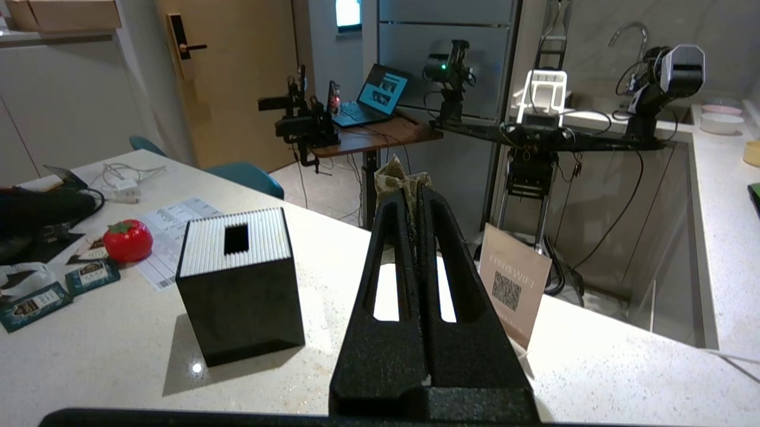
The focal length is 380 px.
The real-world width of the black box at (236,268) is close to 0.13 m.
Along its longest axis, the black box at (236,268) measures 0.20 m.
